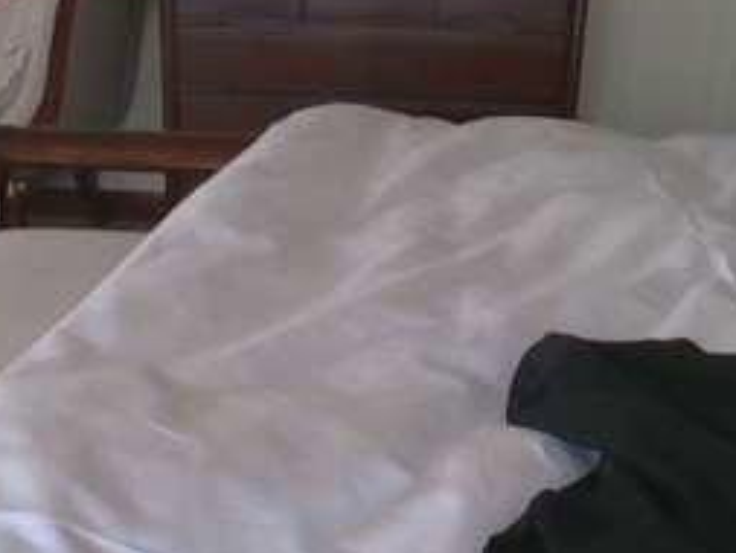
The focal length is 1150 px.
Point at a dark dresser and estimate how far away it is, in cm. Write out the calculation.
Position in the image: (434, 24)
Edges: (164, 32), (583, 32)
Size in the image = 583 - 164 = 419 px
Real size ≈ 113.1 cm
Distance = focal length · real size / size in the image = 1150 · 113.1 / 419 = 310.4 cm
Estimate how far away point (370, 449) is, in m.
0.577
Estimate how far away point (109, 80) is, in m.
3.216
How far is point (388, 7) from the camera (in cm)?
305.7
